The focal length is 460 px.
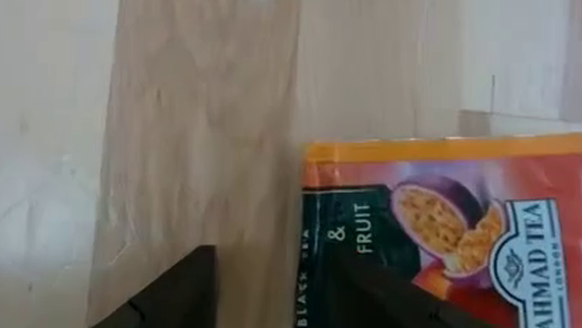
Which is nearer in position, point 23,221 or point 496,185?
point 23,221

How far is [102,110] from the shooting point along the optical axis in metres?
0.103

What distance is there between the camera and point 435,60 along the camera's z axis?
12.5 cm

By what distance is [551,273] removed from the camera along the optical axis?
0.395 ft

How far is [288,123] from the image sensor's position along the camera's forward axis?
11.3 centimetres

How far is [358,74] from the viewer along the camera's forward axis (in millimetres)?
119

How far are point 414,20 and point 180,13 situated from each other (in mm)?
60

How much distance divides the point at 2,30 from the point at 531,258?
139 mm

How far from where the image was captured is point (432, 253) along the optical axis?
0.114 m

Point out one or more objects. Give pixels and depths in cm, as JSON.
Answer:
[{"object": "red-orange sachet", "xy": [441, 260], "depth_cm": 11.4}]

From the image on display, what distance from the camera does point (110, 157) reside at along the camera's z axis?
10.2cm

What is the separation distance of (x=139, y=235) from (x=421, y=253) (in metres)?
0.067

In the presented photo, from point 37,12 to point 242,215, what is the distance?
68 mm

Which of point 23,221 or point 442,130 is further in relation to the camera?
point 442,130

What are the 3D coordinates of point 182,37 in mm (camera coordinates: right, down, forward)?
(-26, -31, 110)

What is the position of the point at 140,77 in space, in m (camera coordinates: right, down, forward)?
(-0.036, -0.021, 0.106)

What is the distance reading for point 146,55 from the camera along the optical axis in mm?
107
